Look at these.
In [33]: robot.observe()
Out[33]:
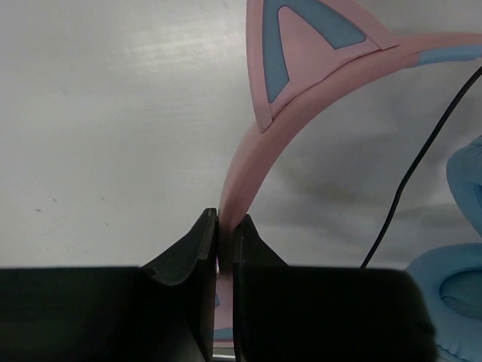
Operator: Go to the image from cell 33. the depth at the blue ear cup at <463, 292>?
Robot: Its depth is about 169 millimetres.
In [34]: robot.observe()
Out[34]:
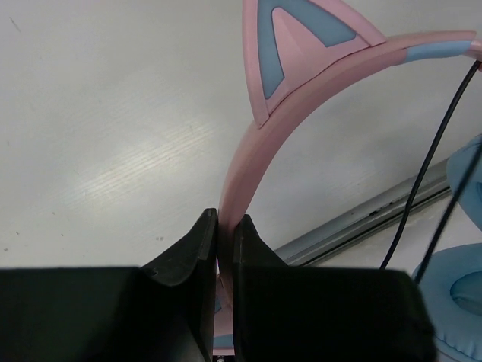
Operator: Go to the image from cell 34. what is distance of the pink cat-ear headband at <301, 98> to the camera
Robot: Somewhere near 104 millimetres.
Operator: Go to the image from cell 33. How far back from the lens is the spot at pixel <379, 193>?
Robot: It's about 237 millimetres away.
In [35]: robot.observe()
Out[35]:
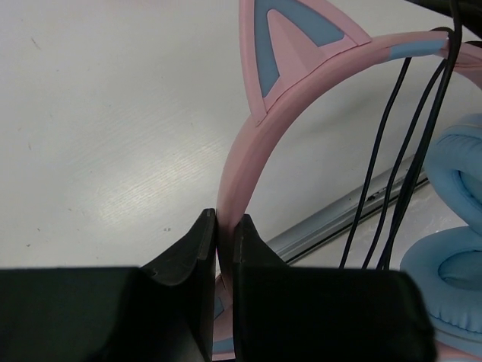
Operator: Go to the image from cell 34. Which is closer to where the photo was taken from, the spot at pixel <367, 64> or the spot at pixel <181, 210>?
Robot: Should be the spot at pixel <367, 64>.
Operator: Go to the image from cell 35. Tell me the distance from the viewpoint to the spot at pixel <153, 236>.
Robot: Approximately 402 millimetres.
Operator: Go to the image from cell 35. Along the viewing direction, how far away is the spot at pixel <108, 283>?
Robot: It's 33 millimetres away.
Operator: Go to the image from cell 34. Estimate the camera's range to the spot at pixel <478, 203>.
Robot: It's 152 millimetres away.
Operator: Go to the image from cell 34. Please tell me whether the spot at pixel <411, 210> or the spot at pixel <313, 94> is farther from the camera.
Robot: The spot at pixel <411, 210>, by depth.
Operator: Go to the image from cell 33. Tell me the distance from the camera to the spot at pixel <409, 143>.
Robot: The spot at pixel <409, 143> sits about 216 millimetres away.
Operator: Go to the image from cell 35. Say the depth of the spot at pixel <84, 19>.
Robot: Maybe 384 millimetres.
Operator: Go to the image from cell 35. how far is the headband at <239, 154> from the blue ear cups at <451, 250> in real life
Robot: About 156 millimetres.
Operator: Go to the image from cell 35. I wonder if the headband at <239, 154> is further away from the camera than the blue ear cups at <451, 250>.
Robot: no
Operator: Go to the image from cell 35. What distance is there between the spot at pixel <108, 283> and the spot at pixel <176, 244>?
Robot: Just about 64 millimetres.
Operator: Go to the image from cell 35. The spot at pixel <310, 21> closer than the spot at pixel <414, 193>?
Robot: yes
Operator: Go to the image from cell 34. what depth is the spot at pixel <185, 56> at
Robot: 352 millimetres from the camera.
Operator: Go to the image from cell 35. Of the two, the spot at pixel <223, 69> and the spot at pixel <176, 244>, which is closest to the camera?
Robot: The spot at pixel <176, 244>, I think.
